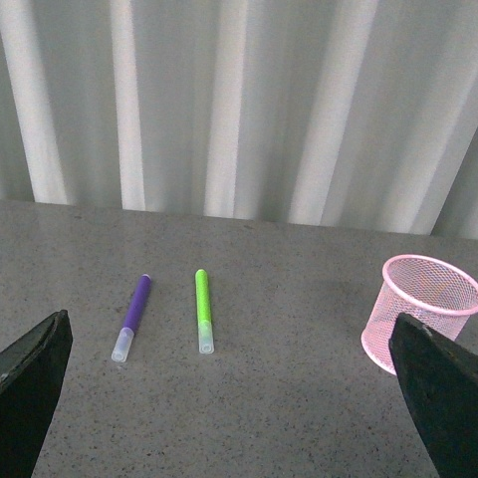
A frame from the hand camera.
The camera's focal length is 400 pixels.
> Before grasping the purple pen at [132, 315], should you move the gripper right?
nope
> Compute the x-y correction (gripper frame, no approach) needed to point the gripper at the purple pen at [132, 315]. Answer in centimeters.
7.5 centimeters to the left, 22.7 centimeters down
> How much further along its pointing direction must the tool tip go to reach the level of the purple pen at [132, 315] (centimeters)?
27.5 centimeters
